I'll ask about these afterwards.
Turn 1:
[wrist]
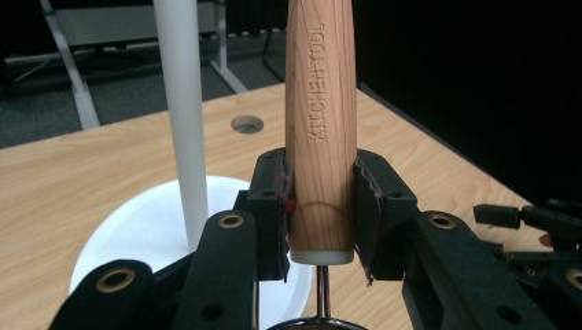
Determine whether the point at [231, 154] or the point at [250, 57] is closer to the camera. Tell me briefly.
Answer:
It looks like the point at [231, 154] is nearer.
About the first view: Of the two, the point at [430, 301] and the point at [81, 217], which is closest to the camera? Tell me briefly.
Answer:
The point at [430, 301] is closer.
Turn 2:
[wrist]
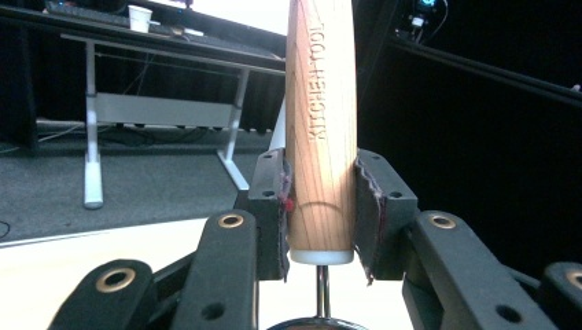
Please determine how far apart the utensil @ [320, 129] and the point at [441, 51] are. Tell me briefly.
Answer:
It's about 1254 mm.
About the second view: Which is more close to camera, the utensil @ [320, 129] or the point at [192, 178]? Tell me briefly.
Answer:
The utensil @ [320, 129] sits closer.
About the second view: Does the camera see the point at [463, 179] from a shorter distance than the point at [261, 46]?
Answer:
yes
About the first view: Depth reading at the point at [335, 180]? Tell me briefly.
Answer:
Around 94 mm.
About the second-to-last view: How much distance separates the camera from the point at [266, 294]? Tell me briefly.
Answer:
I'd say 262 mm.
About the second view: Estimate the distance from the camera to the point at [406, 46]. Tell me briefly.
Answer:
It's about 1238 mm away.
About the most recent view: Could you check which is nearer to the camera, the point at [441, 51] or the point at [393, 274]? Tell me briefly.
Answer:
Pretty sure it's the point at [393, 274].
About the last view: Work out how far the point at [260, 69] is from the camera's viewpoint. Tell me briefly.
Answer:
Maybe 1155 mm.
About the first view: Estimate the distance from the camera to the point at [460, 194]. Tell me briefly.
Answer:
Around 399 mm.
